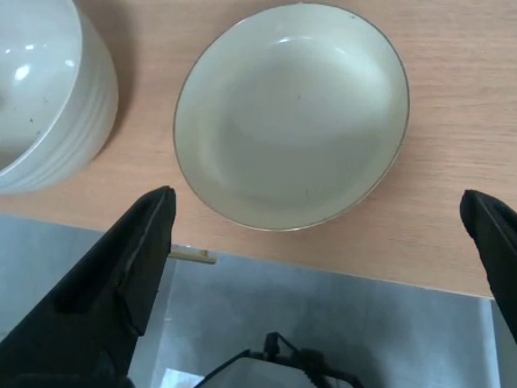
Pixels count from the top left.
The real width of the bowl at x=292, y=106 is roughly 15.8 centimetres.
